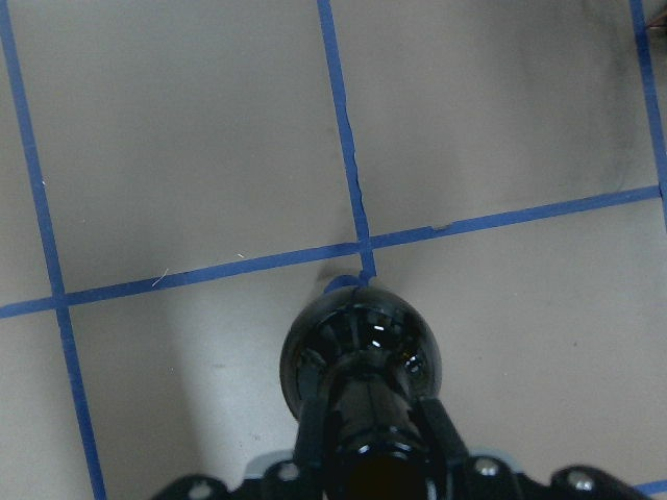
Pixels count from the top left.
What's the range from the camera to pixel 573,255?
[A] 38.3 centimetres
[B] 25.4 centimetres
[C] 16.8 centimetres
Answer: A
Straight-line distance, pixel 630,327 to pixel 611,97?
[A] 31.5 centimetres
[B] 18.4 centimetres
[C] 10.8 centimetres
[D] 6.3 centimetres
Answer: B
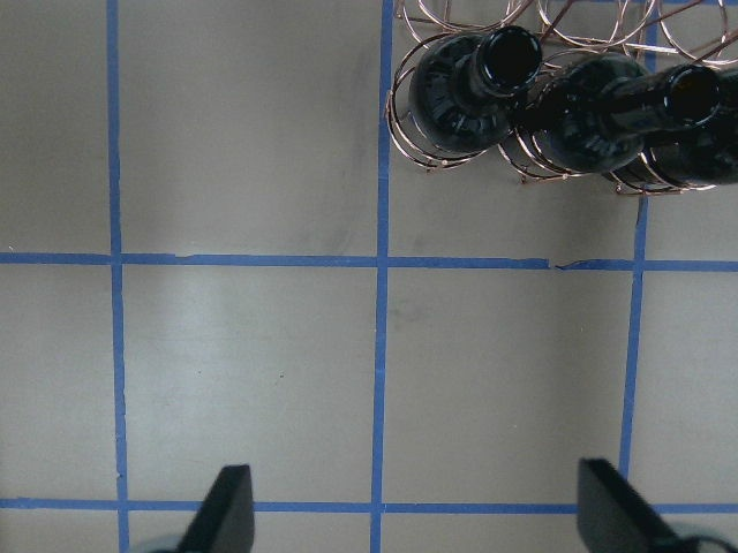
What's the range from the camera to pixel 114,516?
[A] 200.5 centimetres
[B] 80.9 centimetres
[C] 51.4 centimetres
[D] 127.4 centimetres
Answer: C
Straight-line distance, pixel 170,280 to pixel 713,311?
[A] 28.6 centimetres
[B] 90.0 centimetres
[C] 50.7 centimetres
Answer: C
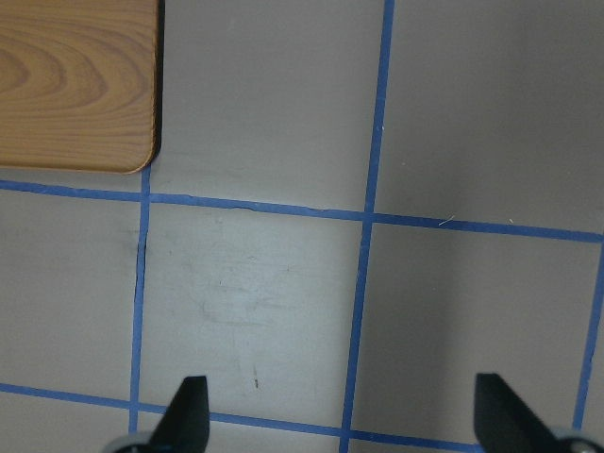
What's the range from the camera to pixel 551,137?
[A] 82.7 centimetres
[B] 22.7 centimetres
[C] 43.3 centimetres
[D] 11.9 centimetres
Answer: C
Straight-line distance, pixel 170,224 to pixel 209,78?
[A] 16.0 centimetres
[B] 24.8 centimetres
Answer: A
